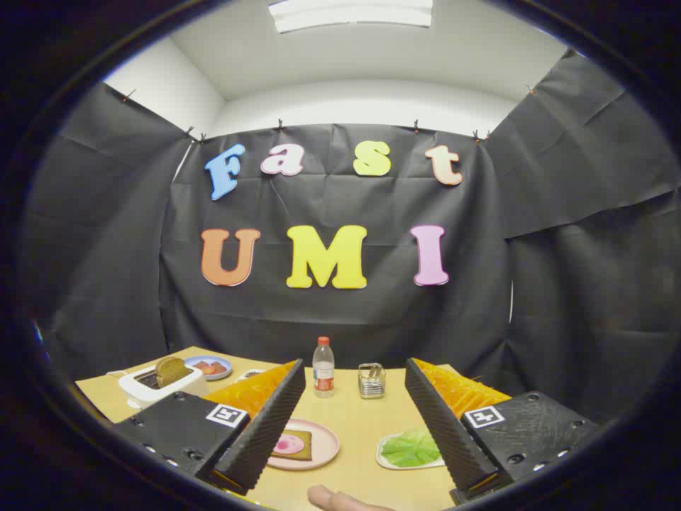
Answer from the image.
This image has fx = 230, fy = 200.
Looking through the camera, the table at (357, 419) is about 44.2 cm away.
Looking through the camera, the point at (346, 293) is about 100.0 cm away.
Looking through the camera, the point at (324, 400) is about 55.2 cm away.
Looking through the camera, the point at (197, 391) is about 33.4 cm away.
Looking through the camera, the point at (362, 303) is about 98.5 cm away.
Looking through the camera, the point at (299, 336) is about 96.0 cm away.
